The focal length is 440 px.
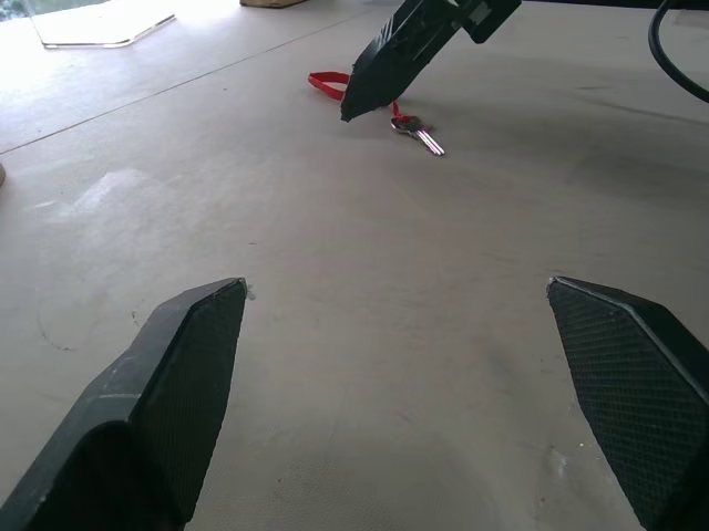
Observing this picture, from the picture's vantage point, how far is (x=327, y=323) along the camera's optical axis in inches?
5.31

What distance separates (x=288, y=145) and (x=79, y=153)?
110mm

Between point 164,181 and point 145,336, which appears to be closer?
point 145,336

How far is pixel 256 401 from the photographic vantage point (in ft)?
0.370

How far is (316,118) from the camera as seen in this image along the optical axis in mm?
252

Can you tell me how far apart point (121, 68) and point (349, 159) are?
251 mm

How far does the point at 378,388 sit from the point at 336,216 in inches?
3.24

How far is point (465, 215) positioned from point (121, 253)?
13.3cm

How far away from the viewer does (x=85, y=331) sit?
0.132 metres

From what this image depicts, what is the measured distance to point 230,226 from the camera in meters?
0.174

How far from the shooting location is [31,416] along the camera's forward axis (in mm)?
109

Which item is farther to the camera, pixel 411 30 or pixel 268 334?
pixel 411 30

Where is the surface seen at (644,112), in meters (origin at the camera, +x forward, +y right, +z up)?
(0.253, 0.169, 0.090)

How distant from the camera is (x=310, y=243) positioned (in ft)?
0.541

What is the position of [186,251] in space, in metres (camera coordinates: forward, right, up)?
(0.162, -0.062, 0.005)

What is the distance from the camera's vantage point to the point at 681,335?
0.221 ft

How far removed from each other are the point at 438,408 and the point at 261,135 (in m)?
0.180

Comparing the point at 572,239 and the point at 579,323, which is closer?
the point at 579,323

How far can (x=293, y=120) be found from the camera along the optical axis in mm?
253

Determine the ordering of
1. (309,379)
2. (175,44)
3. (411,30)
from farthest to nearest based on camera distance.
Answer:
(175,44) > (411,30) > (309,379)

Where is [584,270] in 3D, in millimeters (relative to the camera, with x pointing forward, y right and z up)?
(150, 79, -2)

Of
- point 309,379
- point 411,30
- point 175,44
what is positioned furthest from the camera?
point 175,44

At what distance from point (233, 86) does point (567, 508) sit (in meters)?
0.301
